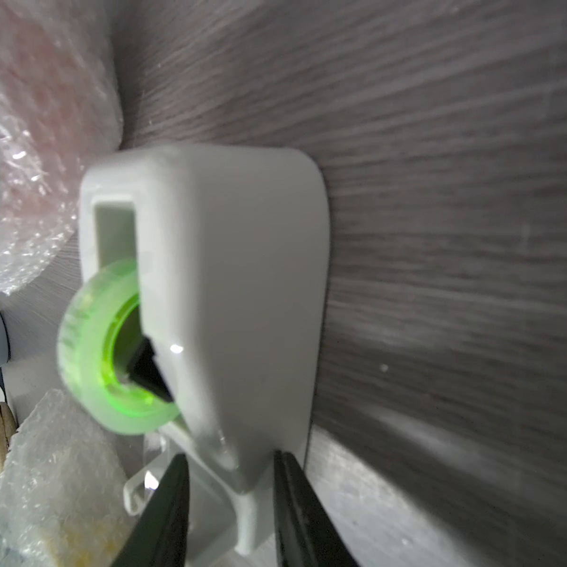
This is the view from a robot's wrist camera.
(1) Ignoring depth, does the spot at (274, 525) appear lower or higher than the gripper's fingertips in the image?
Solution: lower
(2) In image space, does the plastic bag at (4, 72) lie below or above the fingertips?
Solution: above
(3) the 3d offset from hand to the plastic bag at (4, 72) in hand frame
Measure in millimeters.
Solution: left 74, up 99, forward 52
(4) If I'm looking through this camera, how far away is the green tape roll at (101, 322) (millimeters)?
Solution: 78
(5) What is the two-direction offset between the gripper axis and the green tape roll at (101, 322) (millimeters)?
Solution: left 35, up 45
